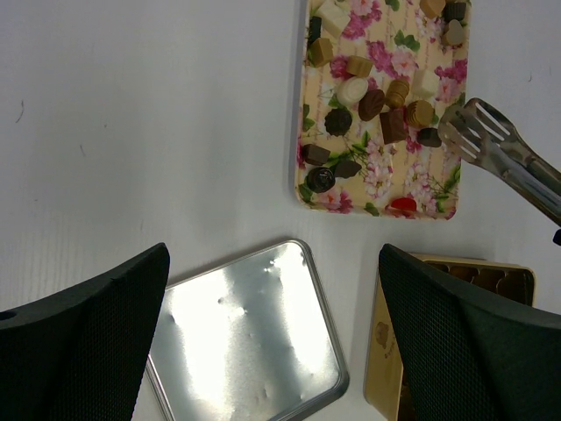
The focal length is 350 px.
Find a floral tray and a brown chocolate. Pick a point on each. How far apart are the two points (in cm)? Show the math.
Floral tray: pixel (390, 32), depth ≈ 39.1 cm
Brown chocolate: pixel (394, 132), depth ≈ 38.0 cm
Offset in the image plane ≈ 11.7 cm
Depth offset = 39.1 - 38.0 = 1.1 cm
Straight-line distance = √(offset in the image plane² + depth offset²) = √(11.7² + 1.1²) = 11.8 cm
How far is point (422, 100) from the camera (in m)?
0.38
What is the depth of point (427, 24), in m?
0.41
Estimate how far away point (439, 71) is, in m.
0.42
